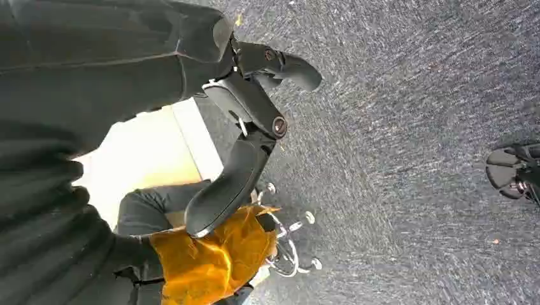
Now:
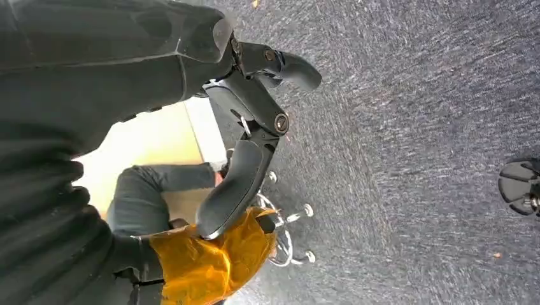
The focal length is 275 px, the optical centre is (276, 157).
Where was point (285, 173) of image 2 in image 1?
[283, 183]
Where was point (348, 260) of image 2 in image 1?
[353, 263]
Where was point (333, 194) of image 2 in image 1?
[332, 198]
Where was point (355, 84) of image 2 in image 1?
[340, 90]
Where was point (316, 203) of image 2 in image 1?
[316, 210]
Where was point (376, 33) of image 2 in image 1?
[354, 40]
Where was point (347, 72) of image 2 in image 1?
[331, 79]
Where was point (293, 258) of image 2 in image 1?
[300, 267]
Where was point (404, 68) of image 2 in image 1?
[385, 70]
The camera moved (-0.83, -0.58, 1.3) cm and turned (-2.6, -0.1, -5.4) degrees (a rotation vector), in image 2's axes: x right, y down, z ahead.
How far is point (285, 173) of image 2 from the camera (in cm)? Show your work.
Match in image 1: (283, 183)
Lens distortion: small
Without the rotation = (283, 183) rotated by (2.6, 0.1, 5.4) degrees = (282, 171)
Shift in x = 282 − 285 = -3 px, too small to triangulate
Depth by eye ≈ 73.8 cm
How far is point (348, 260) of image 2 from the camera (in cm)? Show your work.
Match in image 1: (353, 263)
Lens distortion: small
Without the rotation = (353, 263) rotated by (2.6, 0.1, 5.4) degrees = (343, 256)
Shift in x = 343 − 348 = -5 px, too small to triangulate
Depth by eye ≈ 66.9 cm
